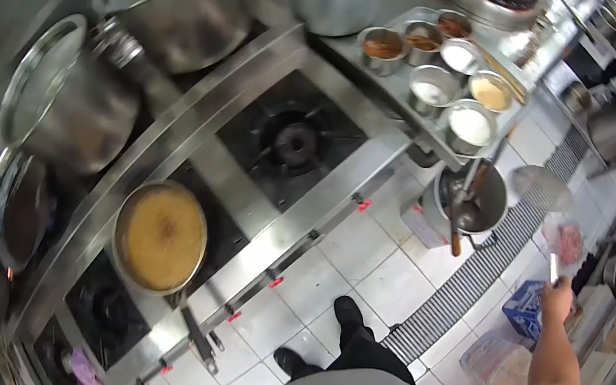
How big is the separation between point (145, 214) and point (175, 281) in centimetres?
19.1

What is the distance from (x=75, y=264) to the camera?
31.39 inches

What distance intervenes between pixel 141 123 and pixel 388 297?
4.237 feet

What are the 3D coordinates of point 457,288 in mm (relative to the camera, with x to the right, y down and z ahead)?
(786, 500, 1402)

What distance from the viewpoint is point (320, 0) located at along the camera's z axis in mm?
707

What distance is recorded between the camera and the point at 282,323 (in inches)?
57.41

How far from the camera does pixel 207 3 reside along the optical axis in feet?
2.12

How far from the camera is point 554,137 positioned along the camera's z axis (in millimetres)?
1553

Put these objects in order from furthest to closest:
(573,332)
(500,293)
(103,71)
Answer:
1. (500,293)
2. (573,332)
3. (103,71)

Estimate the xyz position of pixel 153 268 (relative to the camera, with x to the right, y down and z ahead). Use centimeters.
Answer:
(-40.2, 19.2, 69.8)

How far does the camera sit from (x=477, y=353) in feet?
3.77

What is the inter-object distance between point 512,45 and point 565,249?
1.25 meters

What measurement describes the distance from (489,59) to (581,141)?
1607 mm

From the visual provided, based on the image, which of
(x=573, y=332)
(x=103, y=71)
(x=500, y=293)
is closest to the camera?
(x=103, y=71)

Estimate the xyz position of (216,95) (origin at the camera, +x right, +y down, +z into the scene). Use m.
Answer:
(-0.277, -0.293, 0.857)

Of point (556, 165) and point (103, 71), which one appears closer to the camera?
point (103, 71)

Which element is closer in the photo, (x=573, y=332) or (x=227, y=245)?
(x=227, y=245)

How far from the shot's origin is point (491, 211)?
2.998 feet

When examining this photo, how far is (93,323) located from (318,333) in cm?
103.6

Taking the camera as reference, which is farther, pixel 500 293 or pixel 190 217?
pixel 500 293

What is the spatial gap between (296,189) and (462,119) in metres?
0.44

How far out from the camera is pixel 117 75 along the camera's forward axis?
0.70 meters

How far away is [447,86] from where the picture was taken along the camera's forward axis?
2.199ft
